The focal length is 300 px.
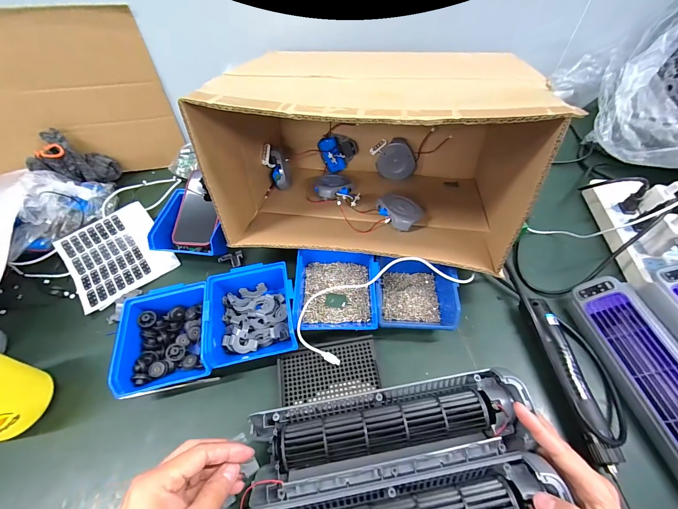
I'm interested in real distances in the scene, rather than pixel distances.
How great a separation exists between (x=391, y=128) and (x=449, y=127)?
111 millimetres

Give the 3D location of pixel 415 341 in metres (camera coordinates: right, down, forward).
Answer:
(0.111, 0.126, 0.441)

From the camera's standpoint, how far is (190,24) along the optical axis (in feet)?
2.522

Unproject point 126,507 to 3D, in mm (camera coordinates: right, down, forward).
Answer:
(-165, 196, 236)

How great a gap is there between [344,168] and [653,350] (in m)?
0.563

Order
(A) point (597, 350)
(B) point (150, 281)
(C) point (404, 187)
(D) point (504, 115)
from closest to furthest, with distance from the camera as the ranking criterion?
(D) point (504, 115) < (A) point (597, 350) < (B) point (150, 281) < (C) point (404, 187)

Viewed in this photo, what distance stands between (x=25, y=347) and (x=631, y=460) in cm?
86.3

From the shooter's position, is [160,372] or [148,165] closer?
[160,372]

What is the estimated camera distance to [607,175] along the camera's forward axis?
610mm

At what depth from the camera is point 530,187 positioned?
341 mm

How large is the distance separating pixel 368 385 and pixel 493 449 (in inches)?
5.90

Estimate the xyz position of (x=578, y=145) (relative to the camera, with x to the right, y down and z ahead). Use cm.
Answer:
(55.3, -25.1, 69.7)

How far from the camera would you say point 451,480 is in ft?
1.062

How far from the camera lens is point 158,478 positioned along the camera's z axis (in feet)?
0.813

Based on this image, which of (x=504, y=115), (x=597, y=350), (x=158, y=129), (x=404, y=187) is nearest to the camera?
(x=504, y=115)

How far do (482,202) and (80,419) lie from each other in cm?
71.7

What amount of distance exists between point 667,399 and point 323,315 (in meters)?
0.425

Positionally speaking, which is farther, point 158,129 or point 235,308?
point 158,129

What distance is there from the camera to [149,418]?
0.408 metres

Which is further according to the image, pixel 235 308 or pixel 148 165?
pixel 148 165

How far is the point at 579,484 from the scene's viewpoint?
281 mm

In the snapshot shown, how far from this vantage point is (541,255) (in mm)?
534

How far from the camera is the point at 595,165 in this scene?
637mm
